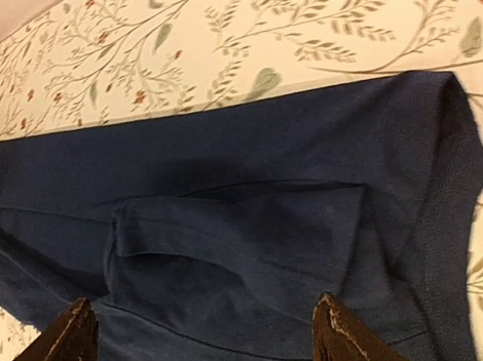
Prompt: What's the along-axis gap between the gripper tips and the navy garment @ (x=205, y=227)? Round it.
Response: 10 cm.

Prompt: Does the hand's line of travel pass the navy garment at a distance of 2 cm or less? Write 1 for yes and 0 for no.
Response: 0

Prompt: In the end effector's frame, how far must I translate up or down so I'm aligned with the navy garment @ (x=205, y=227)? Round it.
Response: Down by 5 cm.

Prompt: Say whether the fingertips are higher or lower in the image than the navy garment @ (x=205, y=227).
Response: Lower.

